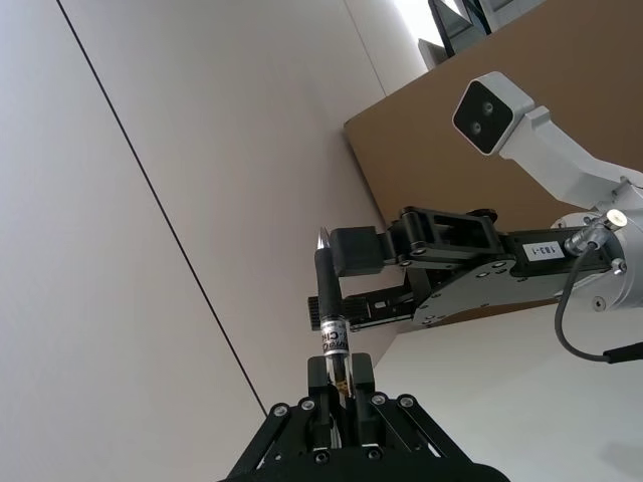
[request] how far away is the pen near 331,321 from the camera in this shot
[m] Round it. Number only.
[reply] 0.17
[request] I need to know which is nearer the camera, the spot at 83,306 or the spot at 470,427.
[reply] spot at 83,306
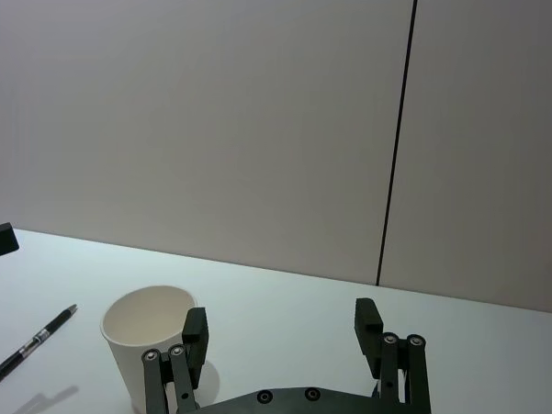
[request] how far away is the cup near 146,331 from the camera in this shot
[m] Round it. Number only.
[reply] 0.38
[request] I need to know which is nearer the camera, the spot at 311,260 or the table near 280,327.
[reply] table near 280,327
